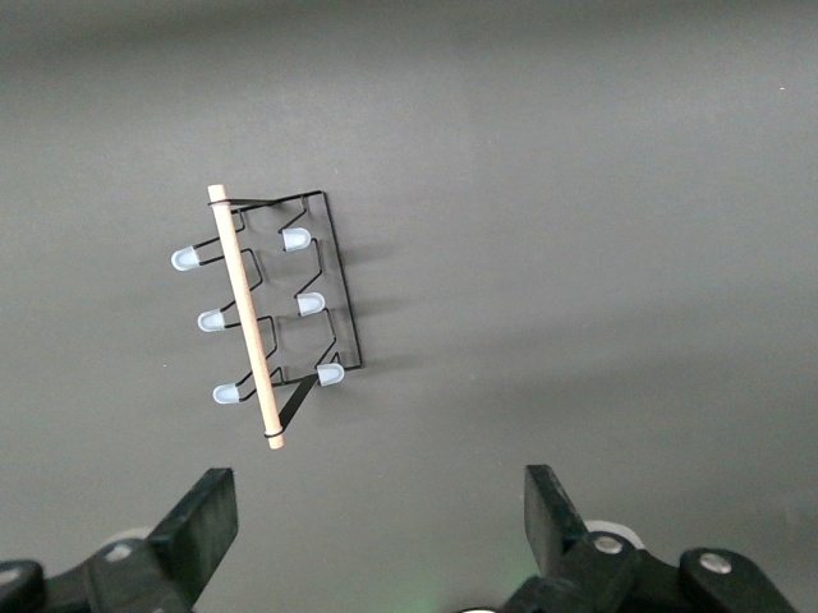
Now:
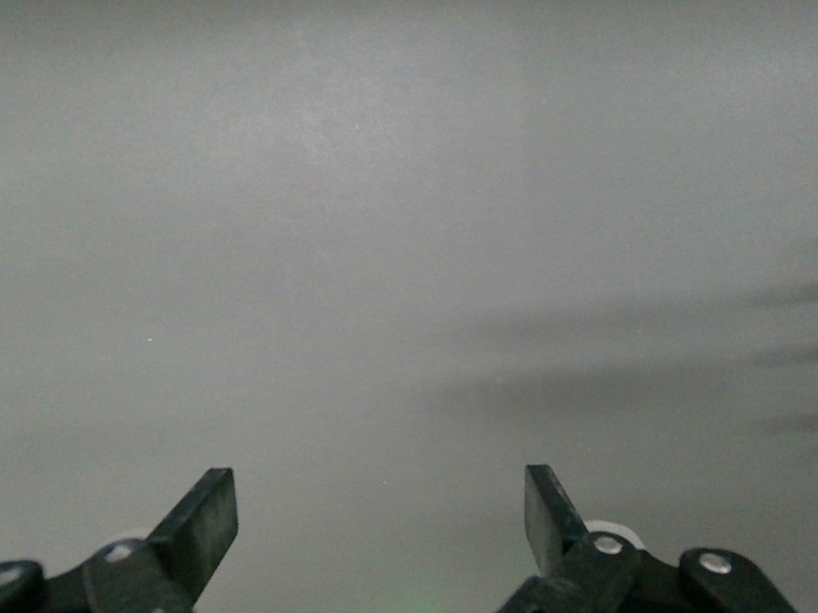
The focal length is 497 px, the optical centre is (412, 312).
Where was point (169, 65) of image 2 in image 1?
[173, 129]
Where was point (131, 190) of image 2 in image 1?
[143, 236]
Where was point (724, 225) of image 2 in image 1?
[645, 233]
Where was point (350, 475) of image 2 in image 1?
[350, 471]
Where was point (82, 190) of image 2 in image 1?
[100, 239]
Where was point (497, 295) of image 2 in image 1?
[465, 304]
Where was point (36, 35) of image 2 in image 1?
[58, 111]
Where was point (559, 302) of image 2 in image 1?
[516, 306]
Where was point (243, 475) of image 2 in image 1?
[254, 480]
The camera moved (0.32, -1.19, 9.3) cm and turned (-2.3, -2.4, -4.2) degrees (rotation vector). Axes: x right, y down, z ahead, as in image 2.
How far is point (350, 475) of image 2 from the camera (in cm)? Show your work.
In image 1: (350, 471)
Lens distortion: small
Without the rotation = (350, 471) rotated by (2.3, 2.4, 4.2) degrees = (361, 444)
Shift in y = 444 - 475 = -31 px
Pixels from centre = 444 - 312 = 132 px
Depth = (focal length · move down - pixels from centre · move ahead) / shift = (497 · (-1.19) - 132 · 9.3) / (-31) = (-591.43 - 1227.6) / (-31) = -1819.03 / (-31) = 58.7 cm
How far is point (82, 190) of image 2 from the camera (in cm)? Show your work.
In image 1: (100, 239)
Lens distortion: small
Without the rotation = (100, 239) rotated by (2.3, 2.4, 4.2) degrees = (133, 199)
Shift in x = 133 - 82 = 51 px
Pixels from centre = 133 - 412 = -279 px
Depth = (focal length · move right - pixels from centre · move ahead) / shift = (497 · 0.32 - (-279) · 9.3) / 51 = (159.04 - (-2594.7)) / 51 = 2753.74 / 51 = 54.0 cm
